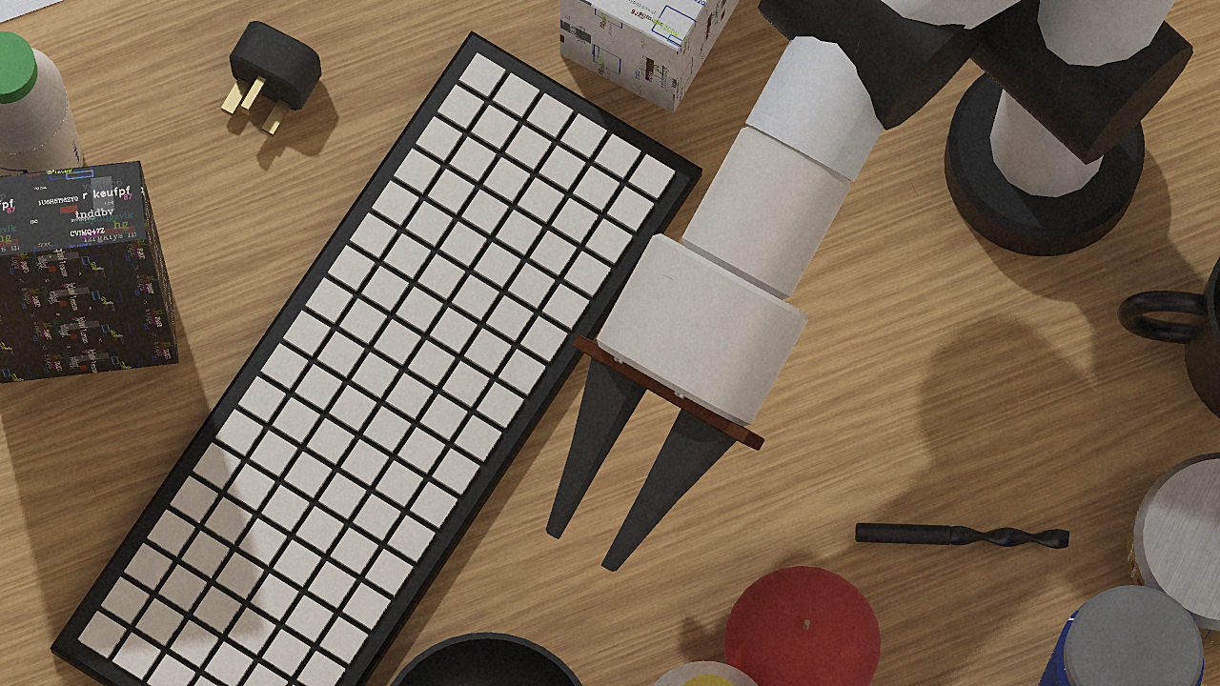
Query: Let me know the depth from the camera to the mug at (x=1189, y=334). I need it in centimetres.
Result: 225 centimeters
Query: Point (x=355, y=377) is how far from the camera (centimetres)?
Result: 225 centimeters
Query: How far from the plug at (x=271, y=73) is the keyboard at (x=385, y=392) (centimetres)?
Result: 16 centimeters
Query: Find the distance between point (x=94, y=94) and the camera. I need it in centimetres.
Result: 230 centimeters
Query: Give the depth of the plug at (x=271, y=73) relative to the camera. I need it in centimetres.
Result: 227 centimeters
